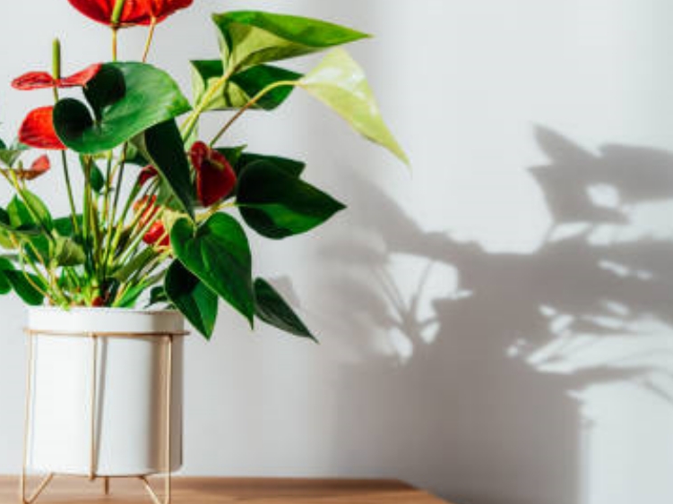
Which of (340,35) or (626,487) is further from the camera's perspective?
(626,487)

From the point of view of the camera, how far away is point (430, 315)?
123cm

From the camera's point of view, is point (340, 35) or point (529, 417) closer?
point (340, 35)

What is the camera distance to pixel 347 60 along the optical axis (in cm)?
75

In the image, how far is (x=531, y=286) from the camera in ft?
4.10

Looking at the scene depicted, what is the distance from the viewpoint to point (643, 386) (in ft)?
4.14

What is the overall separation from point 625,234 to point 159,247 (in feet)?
2.20

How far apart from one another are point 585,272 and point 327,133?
39 centimetres

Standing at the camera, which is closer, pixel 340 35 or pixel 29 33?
pixel 340 35

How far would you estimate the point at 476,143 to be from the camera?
4.08ft

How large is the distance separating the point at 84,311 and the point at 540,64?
71 cm

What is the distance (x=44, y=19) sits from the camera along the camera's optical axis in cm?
117

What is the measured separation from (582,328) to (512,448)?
0.60 feet

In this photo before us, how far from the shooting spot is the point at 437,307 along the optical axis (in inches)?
48.5

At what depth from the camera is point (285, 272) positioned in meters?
1.20

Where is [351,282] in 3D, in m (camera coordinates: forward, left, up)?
(1.22, -0.02, -0.04)

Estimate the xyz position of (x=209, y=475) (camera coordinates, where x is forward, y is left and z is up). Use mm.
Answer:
(1178, 161, -283)

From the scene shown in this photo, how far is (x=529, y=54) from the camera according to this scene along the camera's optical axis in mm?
1261

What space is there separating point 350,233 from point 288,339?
0.16 metres

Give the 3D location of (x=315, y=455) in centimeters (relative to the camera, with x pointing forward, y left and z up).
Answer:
(120, 3, -26)

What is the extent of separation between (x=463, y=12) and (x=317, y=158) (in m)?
0.28
